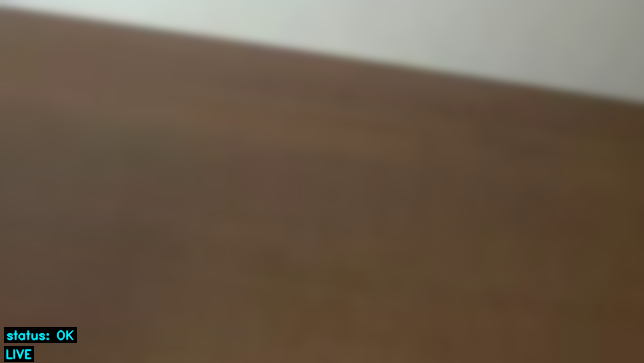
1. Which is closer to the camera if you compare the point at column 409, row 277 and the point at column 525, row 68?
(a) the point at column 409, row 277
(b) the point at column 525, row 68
a
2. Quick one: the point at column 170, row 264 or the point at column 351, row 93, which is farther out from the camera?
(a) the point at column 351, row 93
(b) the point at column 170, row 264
a
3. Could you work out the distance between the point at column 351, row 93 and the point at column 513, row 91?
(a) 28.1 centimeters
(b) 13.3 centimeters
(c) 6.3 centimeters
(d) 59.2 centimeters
b
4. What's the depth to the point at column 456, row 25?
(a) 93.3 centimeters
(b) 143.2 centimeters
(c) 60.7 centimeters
c
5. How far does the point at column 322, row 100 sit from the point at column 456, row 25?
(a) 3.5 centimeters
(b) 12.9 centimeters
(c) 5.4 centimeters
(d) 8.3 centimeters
b
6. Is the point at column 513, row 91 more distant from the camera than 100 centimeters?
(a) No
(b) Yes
a
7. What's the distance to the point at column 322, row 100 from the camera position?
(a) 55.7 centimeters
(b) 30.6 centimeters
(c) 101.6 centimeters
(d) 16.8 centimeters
a
